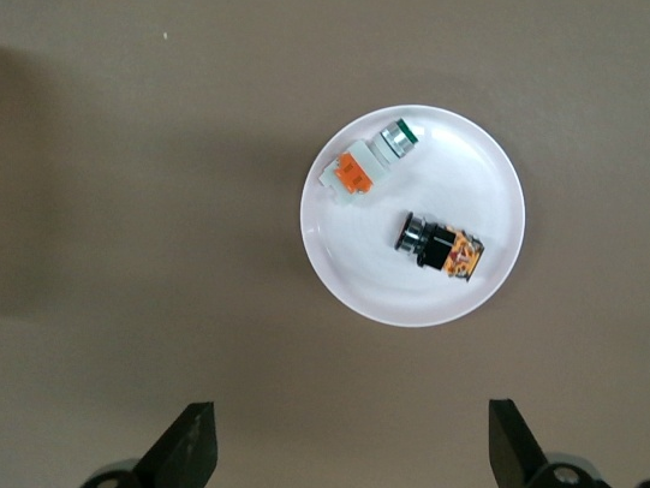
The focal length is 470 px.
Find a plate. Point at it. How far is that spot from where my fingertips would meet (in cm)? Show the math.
Where the fingertips would meet: at (351, 409), depth ≈ 16.4 cm
Plate: at (458, 180), depth ≈ 38.5 cm
Ahead = object depth - fingertip depth = 38.5 - 16.4 = 22.1 cm
Right of the fingertips ≈ 7.3 cm
Down from the fingertips ≈ -10.9 cm
Straight-line distance = sqrt(ahead^2 + right^2 + down^2) = sqrt(22.1^2 + 7.3^2 + (-10.9)^2) = 25.7 cm
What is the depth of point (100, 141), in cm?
41.4
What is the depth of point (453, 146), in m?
0.377
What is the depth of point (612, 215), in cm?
38.2
